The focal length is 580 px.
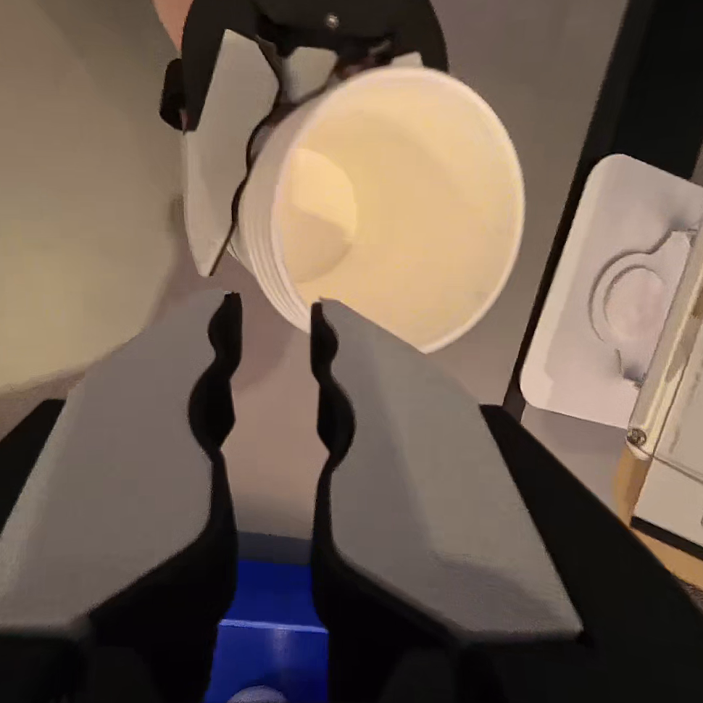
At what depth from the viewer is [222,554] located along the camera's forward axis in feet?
0.228

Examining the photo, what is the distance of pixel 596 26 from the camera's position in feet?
1.627

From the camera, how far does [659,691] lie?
6.2 cm

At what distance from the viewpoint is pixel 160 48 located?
37.7cm

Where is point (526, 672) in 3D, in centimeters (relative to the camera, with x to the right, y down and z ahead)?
(1.7, 3.2, 6.2)

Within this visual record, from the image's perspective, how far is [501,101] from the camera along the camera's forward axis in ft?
1.573

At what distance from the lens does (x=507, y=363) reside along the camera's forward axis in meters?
0.534

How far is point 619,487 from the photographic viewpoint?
1.428 ft

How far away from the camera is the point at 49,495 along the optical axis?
0.236 ft

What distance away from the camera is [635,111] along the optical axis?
528 millimetres
